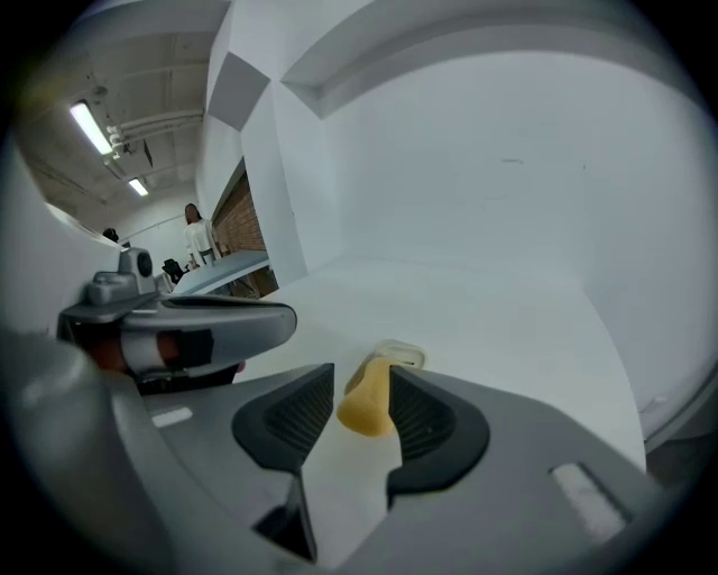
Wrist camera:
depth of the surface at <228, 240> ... 2342 millimeters
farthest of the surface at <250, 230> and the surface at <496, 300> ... the surface at <250, 230>
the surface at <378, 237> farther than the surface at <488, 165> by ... 282 millimeters
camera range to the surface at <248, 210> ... 1310 millimeters
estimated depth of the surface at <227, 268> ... 1018 millimeters
